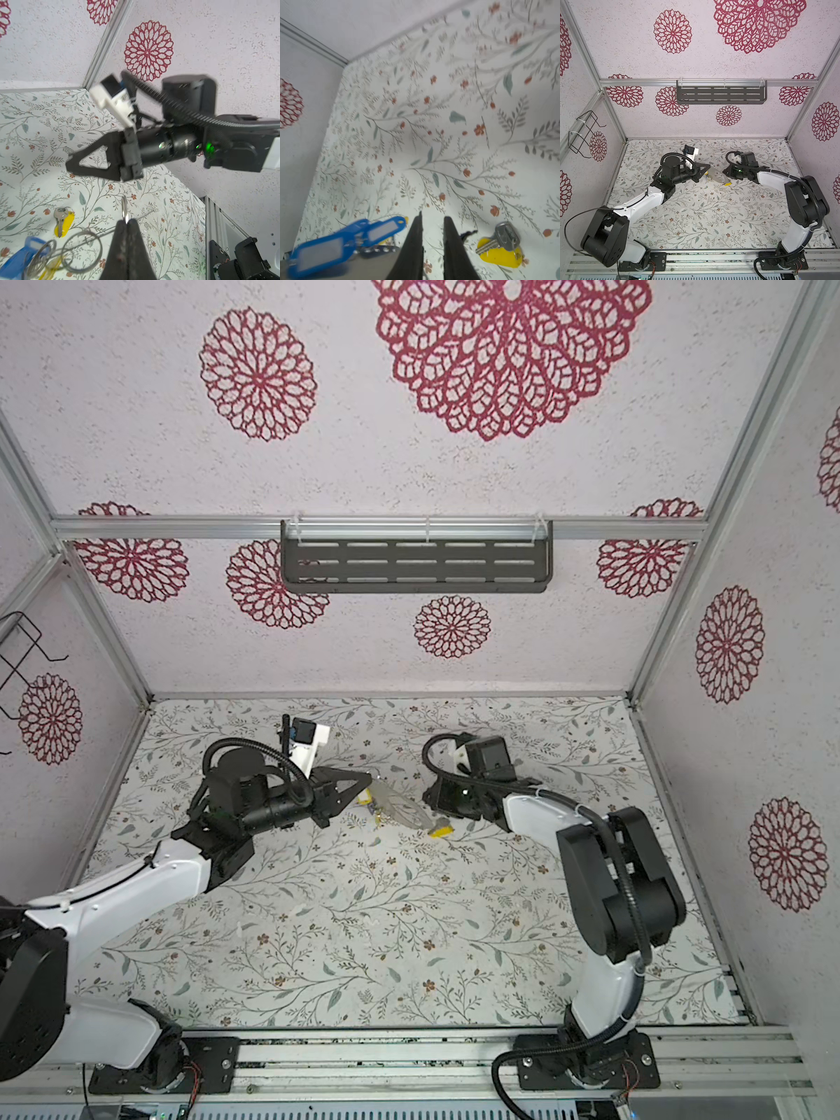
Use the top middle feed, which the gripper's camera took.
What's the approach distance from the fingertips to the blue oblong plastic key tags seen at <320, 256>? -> 1.3 centimeters or so.
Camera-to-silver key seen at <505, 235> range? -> Somewhere near 17.9 centimeters.
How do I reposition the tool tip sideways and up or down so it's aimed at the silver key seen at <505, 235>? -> 8.4 centimeters right and 8.8 centimeters down.
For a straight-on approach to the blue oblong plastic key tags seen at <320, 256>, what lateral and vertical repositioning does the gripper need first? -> The move is 9.3 centimeters left and 5.4 centimeters down.
